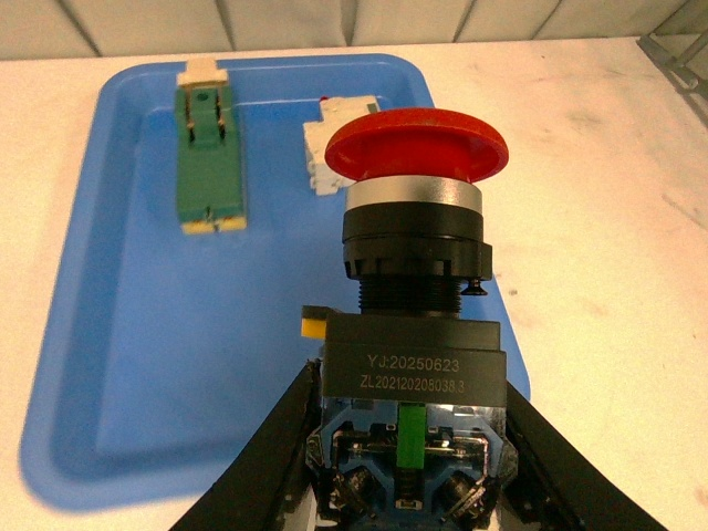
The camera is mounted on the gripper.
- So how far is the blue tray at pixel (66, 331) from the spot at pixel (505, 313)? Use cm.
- The distance is about 24.8 cm.
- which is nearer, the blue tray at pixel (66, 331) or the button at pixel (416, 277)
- The button is nearer.
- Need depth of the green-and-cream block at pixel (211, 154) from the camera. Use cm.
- Somewhere near 30.5 cm.
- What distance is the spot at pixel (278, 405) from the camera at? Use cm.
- Around 8.1 cm.
